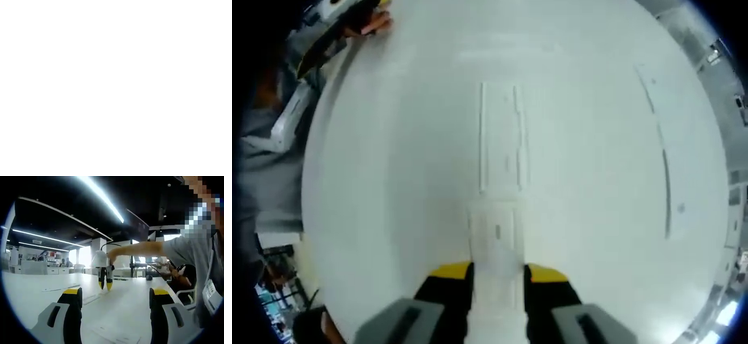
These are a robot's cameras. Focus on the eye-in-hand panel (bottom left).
Is the spot at pixel column 78, row 241 nearer than 9000 mm to the camera or not? Answer yes or no.

yes

depth from camera for the strip seen at column 57, row 288

316 mm

Which is the more faraway one, the spot at pixel column 109, row 223 or the rail seen at column 90, row 299?

the spot at pixel column 109, row 223

In this picture, how far from the camera is the spot at pixel column 132, row 318?

149 mm

